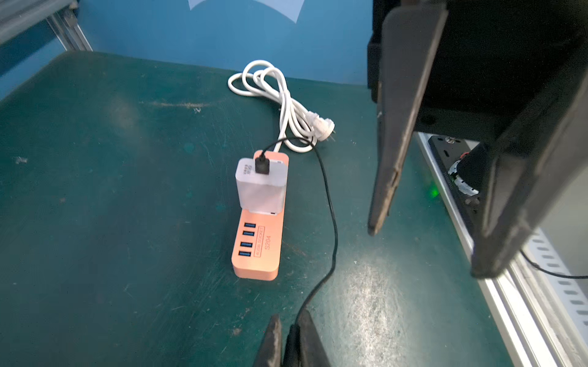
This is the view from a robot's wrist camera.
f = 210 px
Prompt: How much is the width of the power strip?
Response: 48 mm

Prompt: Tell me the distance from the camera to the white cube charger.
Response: 205 mm

